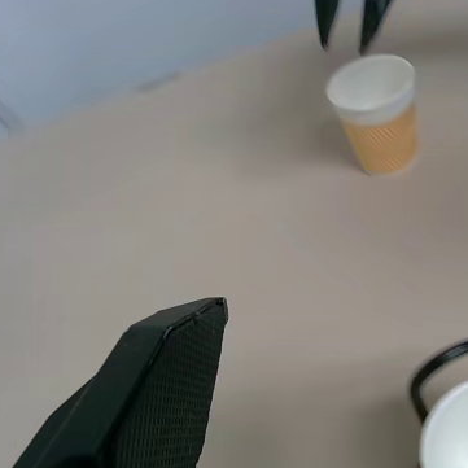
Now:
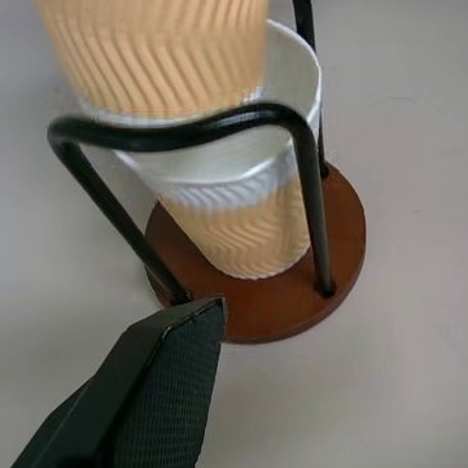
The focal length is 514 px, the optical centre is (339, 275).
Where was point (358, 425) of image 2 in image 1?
out of view
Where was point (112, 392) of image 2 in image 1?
on the gripper
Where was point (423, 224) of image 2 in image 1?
out of view
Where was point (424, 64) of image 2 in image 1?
out of view
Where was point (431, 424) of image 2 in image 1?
out of view
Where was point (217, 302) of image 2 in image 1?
on the gripper
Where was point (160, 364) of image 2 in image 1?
on the gripper
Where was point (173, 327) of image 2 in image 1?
on the gripper
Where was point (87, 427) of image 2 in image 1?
on the gripper
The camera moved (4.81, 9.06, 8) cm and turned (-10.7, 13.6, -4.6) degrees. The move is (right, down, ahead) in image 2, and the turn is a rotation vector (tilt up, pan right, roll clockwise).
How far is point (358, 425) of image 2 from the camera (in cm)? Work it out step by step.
Same point in image 1: out of view, so can't triangulate
Depth ≈ 20.4 cm
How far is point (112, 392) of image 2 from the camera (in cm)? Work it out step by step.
Same point in image 1: it moves with the camera, so can't triangulate
Depth ≈ 6.5 cm
